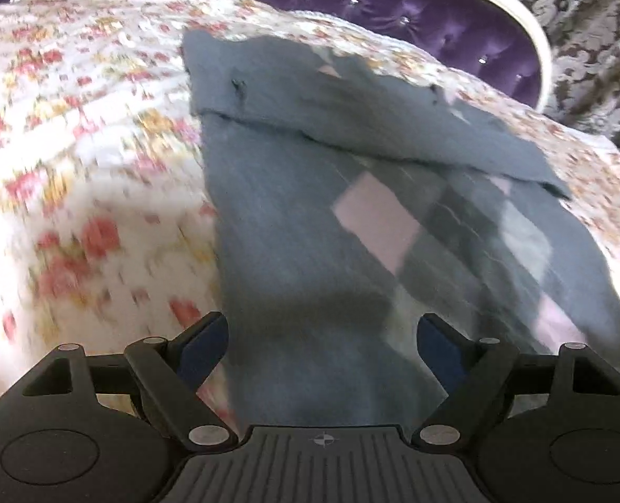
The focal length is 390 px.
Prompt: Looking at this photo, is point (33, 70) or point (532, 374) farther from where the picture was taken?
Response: point (33, 70)

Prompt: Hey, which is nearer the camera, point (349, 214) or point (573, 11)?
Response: point (349, 214)

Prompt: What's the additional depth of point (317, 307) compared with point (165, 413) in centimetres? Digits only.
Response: 11.6

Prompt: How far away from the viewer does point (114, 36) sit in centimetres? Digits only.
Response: 29.3

